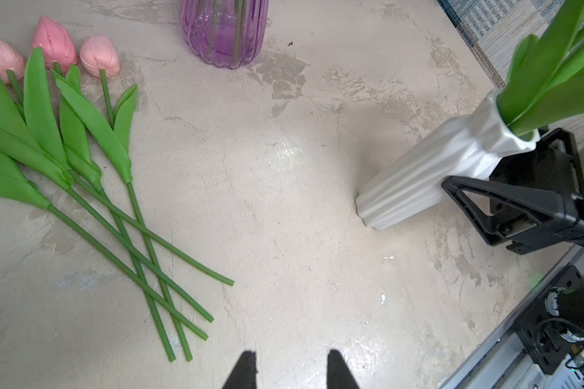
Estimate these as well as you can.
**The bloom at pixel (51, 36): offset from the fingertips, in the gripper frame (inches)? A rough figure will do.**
Go 9 inches to the left, 4 inches up and 10 inches forward.

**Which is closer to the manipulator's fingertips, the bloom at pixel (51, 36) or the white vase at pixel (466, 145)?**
The answer is the white vase.

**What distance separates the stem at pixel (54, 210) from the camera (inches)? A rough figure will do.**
I'd estimate 9 inches.

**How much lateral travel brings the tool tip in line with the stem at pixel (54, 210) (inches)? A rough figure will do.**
8 inches to the left or so.

